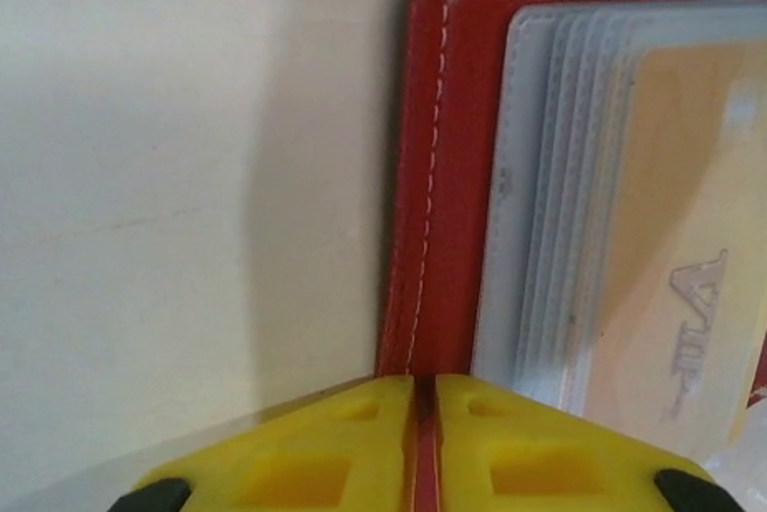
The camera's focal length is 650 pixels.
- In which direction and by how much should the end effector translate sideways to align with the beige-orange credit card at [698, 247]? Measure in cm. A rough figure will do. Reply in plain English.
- The left-right offset of the beige-orange credit card at [698, 247] with respect to the end effector is 4 cm to the right.
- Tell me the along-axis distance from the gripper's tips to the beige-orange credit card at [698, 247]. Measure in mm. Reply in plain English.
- The axial distance from the jaws to the beige-orange credit card at [698, 247] is 19 mm.
